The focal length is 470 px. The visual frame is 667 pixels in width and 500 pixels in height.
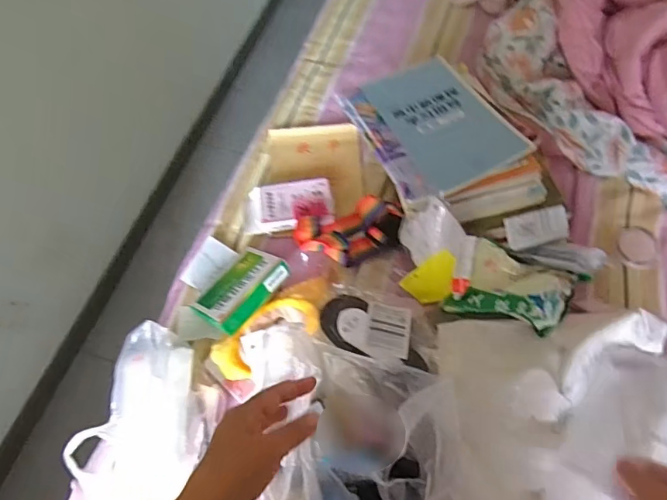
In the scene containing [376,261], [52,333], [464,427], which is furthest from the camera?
[52,333]

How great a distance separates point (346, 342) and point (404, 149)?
33.0 centimetres

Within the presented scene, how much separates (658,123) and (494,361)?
59.7cm

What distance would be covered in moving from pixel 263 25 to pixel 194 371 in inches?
69.58

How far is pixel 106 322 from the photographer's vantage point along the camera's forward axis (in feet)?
4.957

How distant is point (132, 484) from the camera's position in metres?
0.746

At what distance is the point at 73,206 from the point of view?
4.737ft

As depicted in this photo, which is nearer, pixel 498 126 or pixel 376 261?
pixel 498 126

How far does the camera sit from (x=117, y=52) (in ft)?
5.154

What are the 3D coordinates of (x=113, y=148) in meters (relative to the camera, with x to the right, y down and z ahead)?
(-0.715, -0.328, 1.590)

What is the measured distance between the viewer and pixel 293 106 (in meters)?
1.079

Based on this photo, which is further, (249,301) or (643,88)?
(643,88)

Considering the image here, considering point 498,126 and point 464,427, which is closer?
point 464,427

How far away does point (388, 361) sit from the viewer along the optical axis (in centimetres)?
71.1

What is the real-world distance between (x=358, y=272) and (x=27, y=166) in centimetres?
99.4

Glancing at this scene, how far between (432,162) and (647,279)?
1.378ft

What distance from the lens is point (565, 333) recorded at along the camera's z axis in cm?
72.3

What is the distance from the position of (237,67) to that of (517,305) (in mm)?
1651

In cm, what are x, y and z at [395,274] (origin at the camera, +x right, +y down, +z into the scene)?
(11.4, 4.5, 86.2)

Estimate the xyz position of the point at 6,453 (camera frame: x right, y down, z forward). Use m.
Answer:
(-0.876, 0.550, 1.296)

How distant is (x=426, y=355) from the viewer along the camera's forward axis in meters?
0.718

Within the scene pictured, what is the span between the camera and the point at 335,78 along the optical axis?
1087mm

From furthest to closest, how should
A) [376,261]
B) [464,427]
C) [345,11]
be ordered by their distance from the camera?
[345,11] > [376,261] > [464,427]
